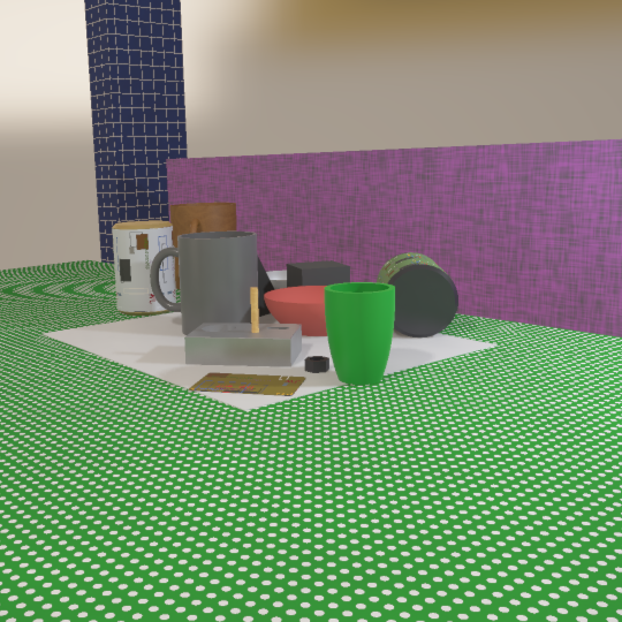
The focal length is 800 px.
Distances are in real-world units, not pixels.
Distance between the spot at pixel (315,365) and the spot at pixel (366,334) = 3 inches
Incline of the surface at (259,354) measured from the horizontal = 90 degrees
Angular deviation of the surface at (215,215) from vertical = 0 degrees
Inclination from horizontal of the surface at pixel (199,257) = 90 degrees
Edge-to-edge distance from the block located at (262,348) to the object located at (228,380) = 1 inch
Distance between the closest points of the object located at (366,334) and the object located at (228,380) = 1 inch
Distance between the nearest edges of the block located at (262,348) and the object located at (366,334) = 2 inches
